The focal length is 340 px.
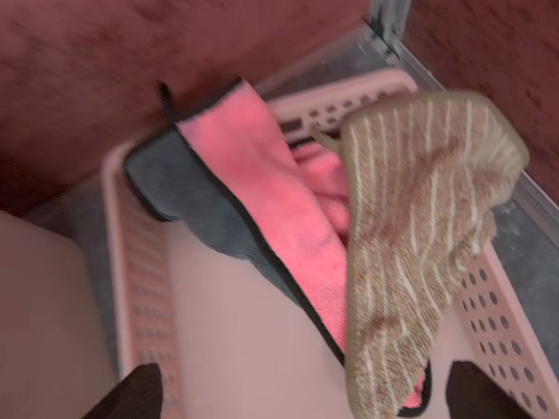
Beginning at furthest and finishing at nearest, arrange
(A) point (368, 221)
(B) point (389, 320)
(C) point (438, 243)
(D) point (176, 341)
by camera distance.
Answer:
(D) point (176, 341) > (A) point (368, 221) > (B) point (389, 320) > (C) point (438, 243)

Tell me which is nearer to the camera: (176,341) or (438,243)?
(438,243)

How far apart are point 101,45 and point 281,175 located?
177 mm

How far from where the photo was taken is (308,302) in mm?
289

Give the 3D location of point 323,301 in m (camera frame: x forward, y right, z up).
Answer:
(0.286, 0.038, -0.071)

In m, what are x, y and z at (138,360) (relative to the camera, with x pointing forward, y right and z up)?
(0.239, -0.093, -0.093)

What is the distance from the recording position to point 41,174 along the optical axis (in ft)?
1.153

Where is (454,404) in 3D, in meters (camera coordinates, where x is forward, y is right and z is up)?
(0.092, 0.048, -0.049)

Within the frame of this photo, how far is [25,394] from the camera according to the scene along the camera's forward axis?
8.74 inches

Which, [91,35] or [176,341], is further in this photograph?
[176,341]

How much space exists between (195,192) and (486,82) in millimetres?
316

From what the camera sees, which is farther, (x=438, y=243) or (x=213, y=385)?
(x=213, y=385)

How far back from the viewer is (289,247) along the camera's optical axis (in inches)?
11.33

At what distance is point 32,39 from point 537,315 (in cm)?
44.1

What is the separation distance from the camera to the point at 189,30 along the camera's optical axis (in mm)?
308

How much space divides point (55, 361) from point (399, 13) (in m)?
0.458

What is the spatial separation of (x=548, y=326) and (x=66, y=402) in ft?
1.210

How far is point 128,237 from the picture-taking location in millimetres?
275

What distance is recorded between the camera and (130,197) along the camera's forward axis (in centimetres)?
29.5

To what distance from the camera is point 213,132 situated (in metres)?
0.260

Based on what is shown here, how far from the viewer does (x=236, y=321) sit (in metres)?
0.308

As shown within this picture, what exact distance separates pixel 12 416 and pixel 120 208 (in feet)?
0.431

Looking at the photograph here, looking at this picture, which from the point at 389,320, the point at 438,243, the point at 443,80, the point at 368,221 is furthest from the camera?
the point at 443,80
